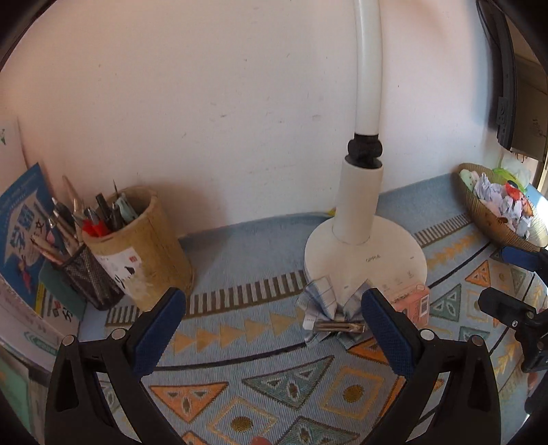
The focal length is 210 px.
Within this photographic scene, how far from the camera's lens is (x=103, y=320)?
0.782 feet

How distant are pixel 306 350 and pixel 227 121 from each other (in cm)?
27.9

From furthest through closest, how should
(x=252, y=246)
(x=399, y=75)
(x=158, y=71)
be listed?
(x=252, y=246), (x=399, y=75), (x=158, y=71)

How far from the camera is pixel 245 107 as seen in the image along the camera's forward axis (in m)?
0.209

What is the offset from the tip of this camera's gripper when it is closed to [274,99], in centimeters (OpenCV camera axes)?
(0.3, -18.2, 7.7)

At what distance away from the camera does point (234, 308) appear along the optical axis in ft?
0.867

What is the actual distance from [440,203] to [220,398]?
50.6cm

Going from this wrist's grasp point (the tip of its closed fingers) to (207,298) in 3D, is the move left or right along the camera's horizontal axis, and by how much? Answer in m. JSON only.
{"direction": "left", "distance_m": 0.091}

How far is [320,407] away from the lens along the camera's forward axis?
162mm

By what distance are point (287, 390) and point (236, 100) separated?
12.88 inches

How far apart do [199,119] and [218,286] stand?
222mm

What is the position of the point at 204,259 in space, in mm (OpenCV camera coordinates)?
(-106, 49, 320)

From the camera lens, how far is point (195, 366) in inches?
8.24

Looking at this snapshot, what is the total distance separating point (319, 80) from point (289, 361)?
32.9cm

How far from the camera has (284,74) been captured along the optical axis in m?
0.189

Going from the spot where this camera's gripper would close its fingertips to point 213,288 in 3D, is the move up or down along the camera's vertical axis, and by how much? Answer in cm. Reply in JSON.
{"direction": "down", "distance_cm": 5.1}

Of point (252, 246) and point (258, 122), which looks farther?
point (252, 246)

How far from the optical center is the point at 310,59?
0.586ft

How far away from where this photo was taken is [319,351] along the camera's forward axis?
212 millimetres

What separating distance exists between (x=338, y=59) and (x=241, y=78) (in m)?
0.117

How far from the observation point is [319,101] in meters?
0.214

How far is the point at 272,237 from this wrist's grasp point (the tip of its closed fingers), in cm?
20.7

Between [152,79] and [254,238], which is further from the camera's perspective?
[254,238]

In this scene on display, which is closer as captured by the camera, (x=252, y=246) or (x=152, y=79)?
(x=152, y=79)

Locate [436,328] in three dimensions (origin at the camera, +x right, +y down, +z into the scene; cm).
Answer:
(20.9, 12.6, 18.4)

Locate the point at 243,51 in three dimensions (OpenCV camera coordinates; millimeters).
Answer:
(-30, -186, 162)

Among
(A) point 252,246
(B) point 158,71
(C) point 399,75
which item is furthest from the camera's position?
(A) point 252,246
